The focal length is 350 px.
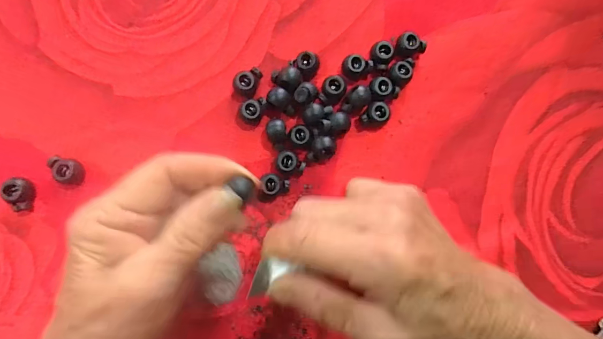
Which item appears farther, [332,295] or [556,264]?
[556,264]

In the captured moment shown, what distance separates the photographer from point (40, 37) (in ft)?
0.71

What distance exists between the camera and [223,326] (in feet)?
0.69

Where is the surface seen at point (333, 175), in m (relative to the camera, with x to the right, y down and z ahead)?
(0.021, 0.004, 0.226)

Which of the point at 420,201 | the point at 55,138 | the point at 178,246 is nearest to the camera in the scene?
the point at 178,246

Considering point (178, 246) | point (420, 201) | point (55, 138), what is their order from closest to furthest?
point (178, 246) < point (420, 201) < point (55, 138)

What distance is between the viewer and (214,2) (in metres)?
0.23

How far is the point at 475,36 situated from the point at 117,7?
0.24 meters

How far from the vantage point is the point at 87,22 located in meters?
0.22

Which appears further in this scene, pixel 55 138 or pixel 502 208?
pixel 502 208

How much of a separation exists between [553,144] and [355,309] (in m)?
0.18

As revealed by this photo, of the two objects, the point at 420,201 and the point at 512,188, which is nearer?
the point at 420,201

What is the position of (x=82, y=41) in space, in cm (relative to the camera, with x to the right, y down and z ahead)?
(-13.6, -7.9, 21.9)

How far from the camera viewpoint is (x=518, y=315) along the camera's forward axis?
0.17 m

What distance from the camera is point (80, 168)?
0.21 m

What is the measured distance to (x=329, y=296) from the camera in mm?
165

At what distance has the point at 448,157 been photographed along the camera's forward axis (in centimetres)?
23.2

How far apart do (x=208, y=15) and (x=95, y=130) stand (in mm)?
101

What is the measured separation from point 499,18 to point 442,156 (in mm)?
108

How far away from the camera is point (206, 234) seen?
0.517 ft

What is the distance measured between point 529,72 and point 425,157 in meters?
0.10

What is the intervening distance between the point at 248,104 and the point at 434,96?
0.12 meters

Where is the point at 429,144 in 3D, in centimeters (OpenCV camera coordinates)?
(8.4, -1.7, 23.2)
